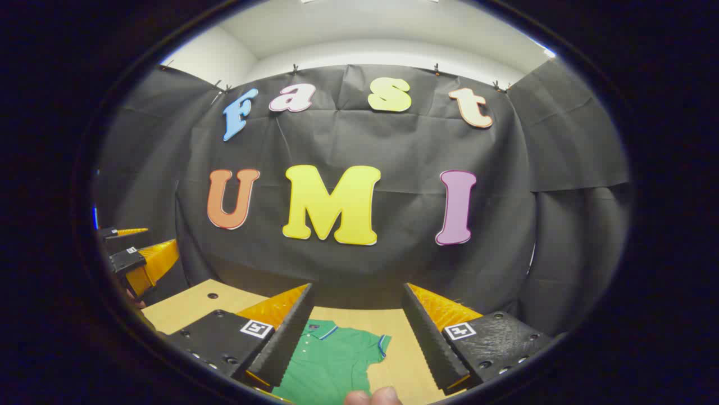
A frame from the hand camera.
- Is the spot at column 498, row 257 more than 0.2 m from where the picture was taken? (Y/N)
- Y
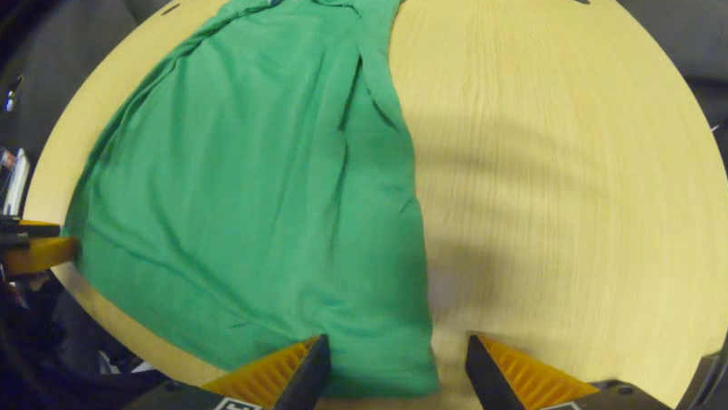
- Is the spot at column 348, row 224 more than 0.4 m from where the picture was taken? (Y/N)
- N
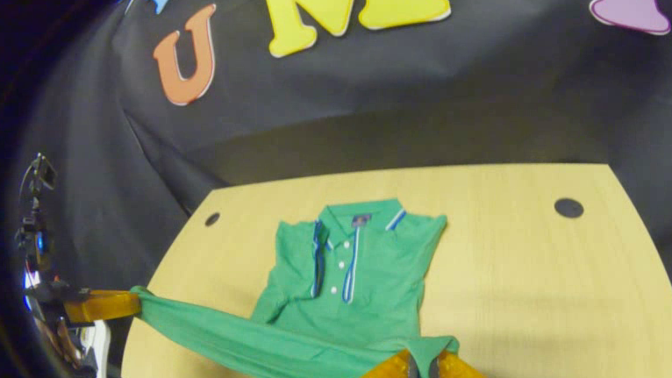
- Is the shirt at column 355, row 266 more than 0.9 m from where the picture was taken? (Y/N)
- N
